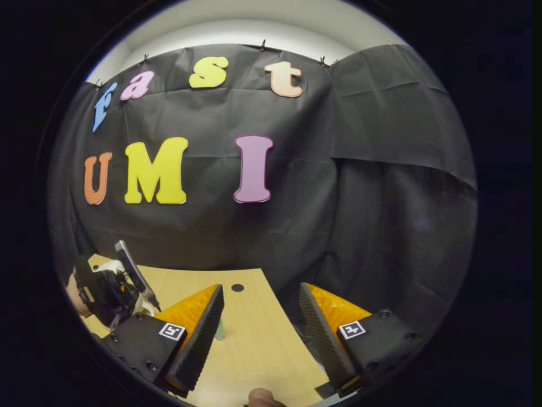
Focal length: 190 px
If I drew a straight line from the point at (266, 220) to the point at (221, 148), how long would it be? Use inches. Around 17 in.
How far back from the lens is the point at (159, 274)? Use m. The point at (159, 274) sits about 0.71 m away.
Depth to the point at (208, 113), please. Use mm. Close to 694 mm.
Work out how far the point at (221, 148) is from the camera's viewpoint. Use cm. Estimated at 74 cm.
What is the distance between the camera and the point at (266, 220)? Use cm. Depth: 87 cm.
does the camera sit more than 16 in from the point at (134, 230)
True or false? true
